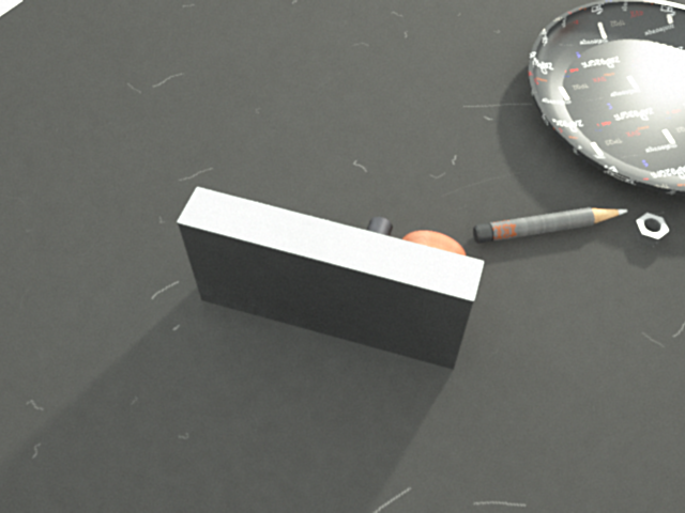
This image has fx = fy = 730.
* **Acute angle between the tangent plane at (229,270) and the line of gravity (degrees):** 0
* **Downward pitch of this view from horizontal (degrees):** 56
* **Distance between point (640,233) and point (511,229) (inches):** 3
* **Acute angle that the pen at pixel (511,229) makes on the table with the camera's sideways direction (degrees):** 11
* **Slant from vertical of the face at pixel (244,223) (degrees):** 90
